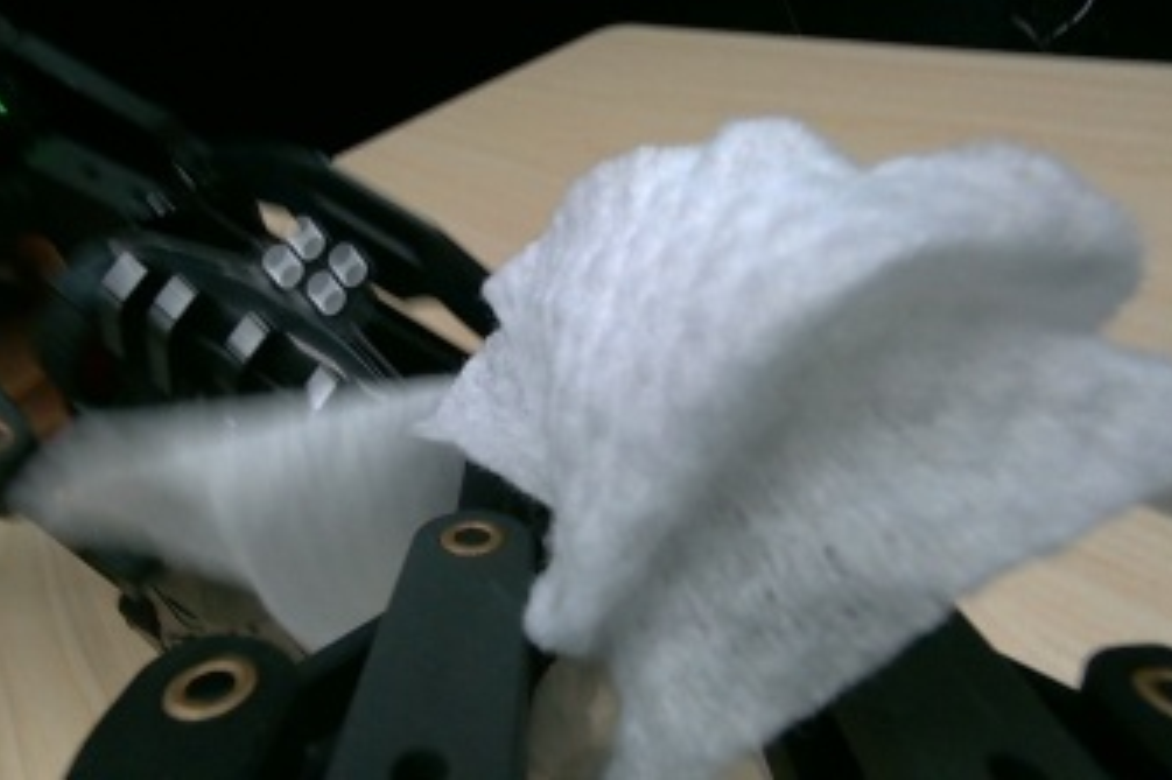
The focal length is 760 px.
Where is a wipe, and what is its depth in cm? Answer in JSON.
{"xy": [799, 386], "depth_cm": 5.9}
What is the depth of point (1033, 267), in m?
0.055
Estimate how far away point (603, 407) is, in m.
0.068
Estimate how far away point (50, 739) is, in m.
0.211
